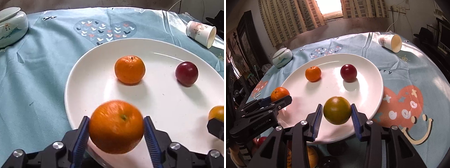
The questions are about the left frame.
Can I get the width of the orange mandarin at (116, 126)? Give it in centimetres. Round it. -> 4 cm
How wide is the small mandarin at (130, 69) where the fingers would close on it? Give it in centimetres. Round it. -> 4 cm
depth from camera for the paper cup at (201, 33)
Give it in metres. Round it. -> 0.33 m
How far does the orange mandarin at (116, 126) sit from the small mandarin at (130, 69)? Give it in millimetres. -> 112 mm
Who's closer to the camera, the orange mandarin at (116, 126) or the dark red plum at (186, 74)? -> the orange mandarin
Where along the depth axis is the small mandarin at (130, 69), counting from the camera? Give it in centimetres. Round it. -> 19 cm
